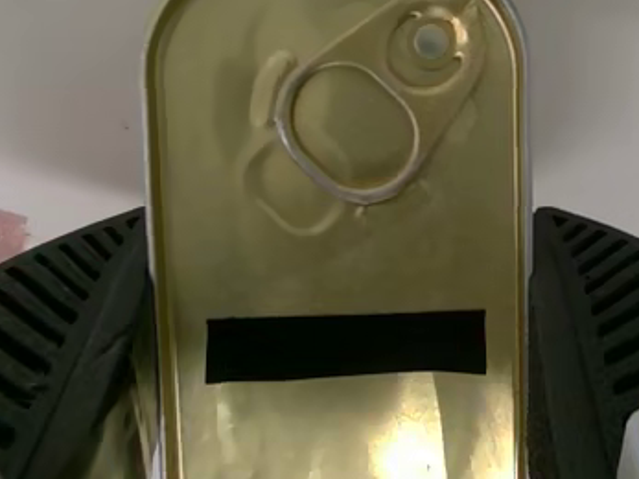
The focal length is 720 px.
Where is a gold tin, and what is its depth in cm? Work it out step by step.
Position in the image: (339, 268)
Endpoints: (154, 287), (528, 277)
Size in pixels = √((528 - 154)² + (287 - 277)²) = 374 px
Actual size ≈ 5.6 cm
Distance from the camera = focal length × actual size / size in pixels = 720 × 5.6 / 374 = 10.8 cm
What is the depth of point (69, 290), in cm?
9.9
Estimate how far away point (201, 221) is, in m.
0.106
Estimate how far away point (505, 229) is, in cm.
10.8
